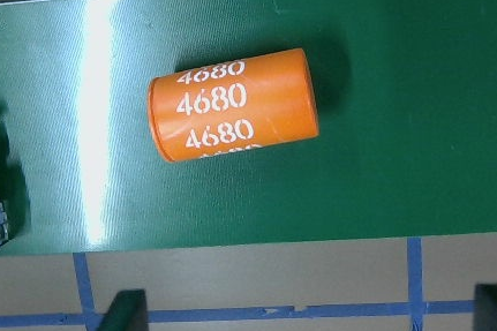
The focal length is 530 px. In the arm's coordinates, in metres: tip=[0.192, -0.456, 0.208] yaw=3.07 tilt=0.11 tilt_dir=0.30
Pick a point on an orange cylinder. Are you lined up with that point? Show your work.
Orange cylinder: pixel (246, 104)
Spot straight below the gripper: (315, 175)
Offset right in the image: about -0.031 m
Offset up in the image: about 0.047 m
Image right, in the arm's axes = (cos(yaw), sin(yaw)) = (cos(3.07), sin(3.07)) = (-0.997, 0.072)
Image up, in the arm's axes = (-sin(yaw), cos(yaw)) = (-0.072, -0.997)
Move = offset right * image right + offset up * image up = -0.031 * (-0.997, 0.072) + 0.047 * (-0.072, -0.997) = (0.028, -0.049) m
Target = tip + move = (0.192, -0.456) + (0.028, -0.049) = (0.220, -0.505) m
Length of the move = sqrt(0.028^2 + (-0.049)^2) = 0.056 m
Lined up (within 0.02 m)? 0.056 >= 0.02, so no
